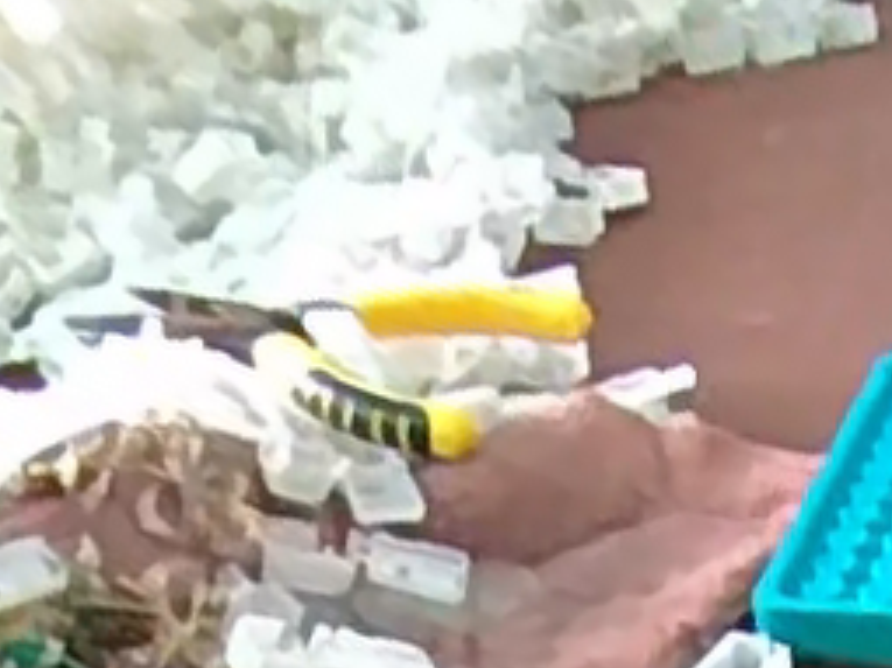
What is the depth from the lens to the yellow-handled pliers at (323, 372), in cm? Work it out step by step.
Edge pixels: (167, 333), (593, 316)
Physical span across the line of sight ≈ 13.5 cm
Span in the image = √((593 - 167)² + (333 - 316)²) = 426 px
Focal length ≈ 2160 px
Depth = focal length × physical span / span in the image = 2160 × 13.5 / 426 = 68.5 cm
